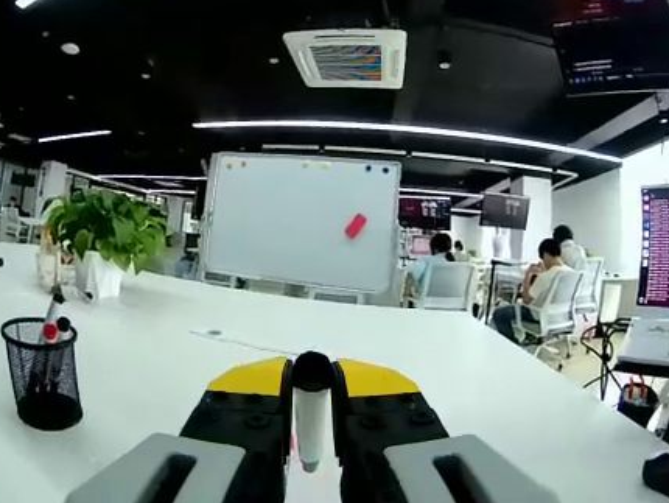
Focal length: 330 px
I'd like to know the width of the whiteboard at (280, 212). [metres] 0.576 m
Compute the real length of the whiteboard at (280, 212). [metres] 0.917 m
